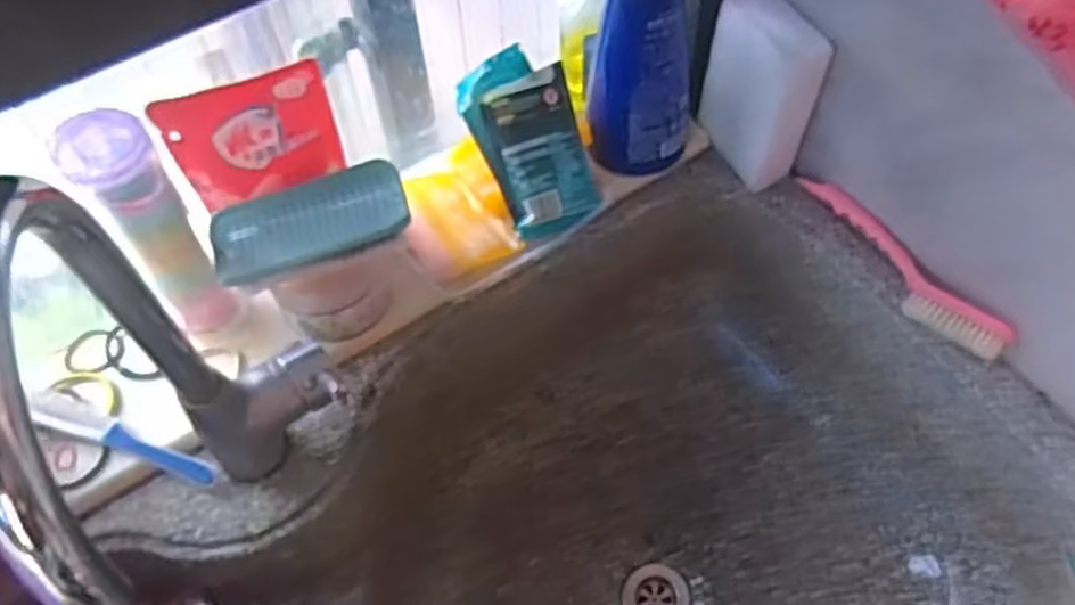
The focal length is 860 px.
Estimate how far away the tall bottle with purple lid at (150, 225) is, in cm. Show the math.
Opposite edges: (76, 114), (234, 325)
Real size: about 17.8 cm
Apparent size = sqrt((234 - 76)^2 + (325 - 114)^2) = 264 px
Depth = focal length * real size / apparent size = 860 * 17.8 / 264 = 58.0 cm
